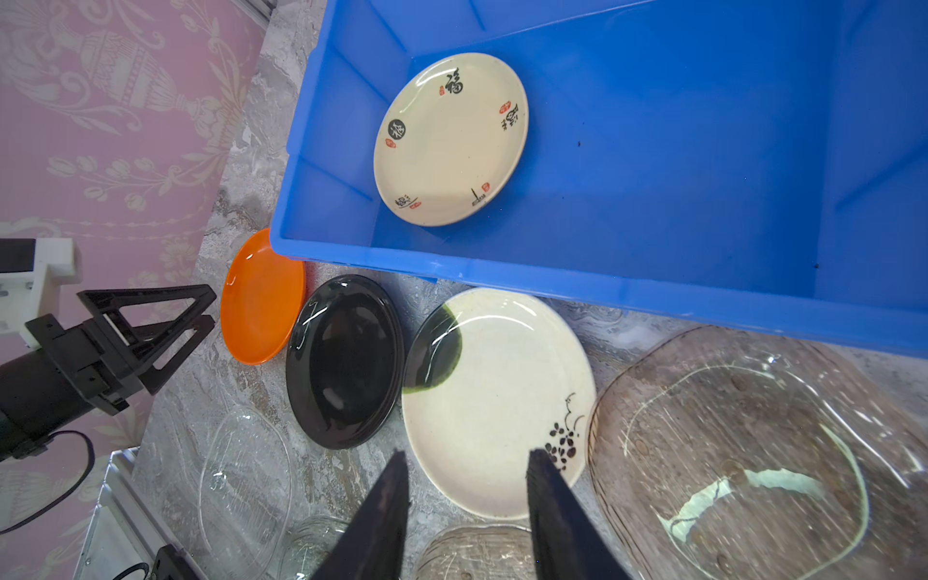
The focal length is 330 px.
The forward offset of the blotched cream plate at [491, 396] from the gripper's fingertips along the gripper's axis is 13 cm.
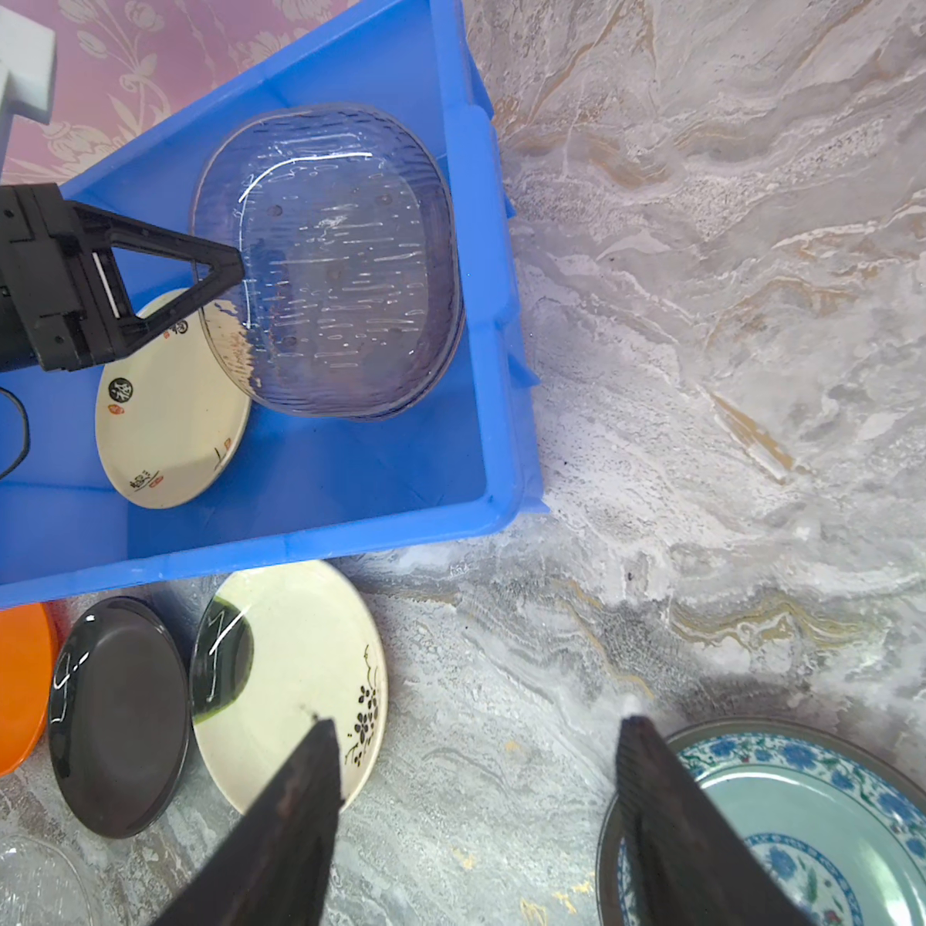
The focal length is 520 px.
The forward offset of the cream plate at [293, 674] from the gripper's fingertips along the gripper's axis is 18 cm.
